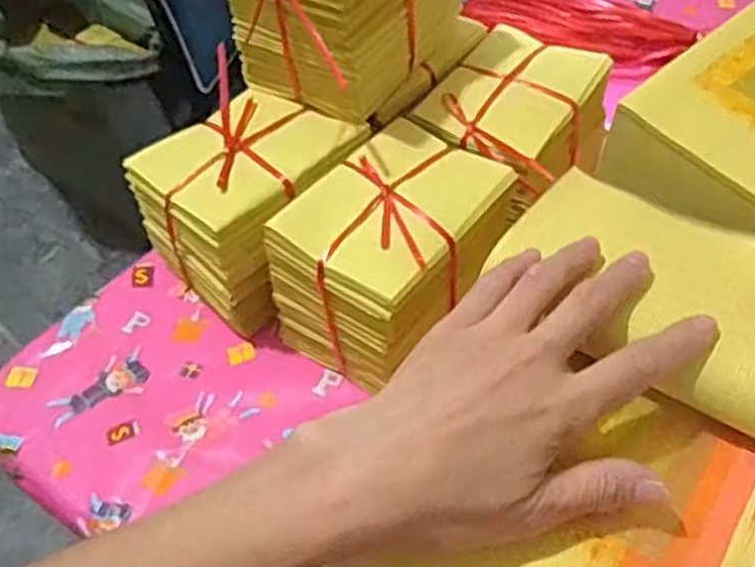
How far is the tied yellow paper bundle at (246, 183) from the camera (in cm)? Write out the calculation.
Edges: (356, 124), (243, 337)
Real size ≈ 20.3 cm
Size in the image = sqrt((356 - 243)^2 + (337 - 124)^2) = 241 px
Focal length ≈ 780 px
Distance = focal length * real size / size in the image = 780 * 20.3 / 241 = 65.7 cm
